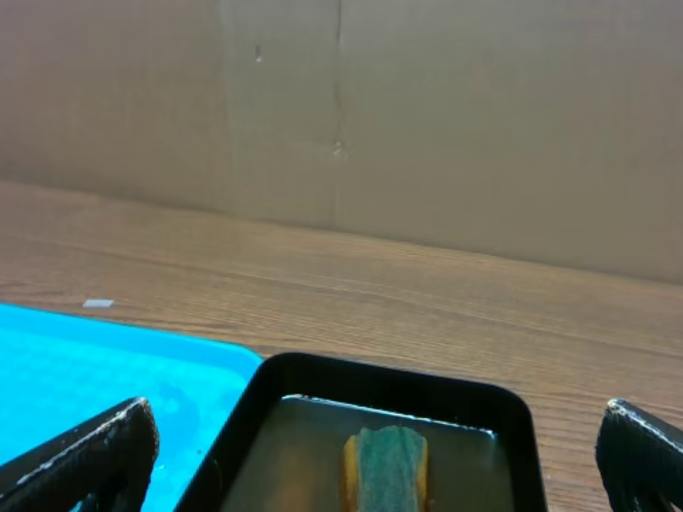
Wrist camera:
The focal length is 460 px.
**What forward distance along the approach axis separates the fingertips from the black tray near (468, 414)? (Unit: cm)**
18.1 centimeters.

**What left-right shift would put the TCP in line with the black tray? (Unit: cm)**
Right 6.6 centimeters.

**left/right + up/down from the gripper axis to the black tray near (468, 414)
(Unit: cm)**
Right 6.6 centimeters; down 17.0 centimeters.

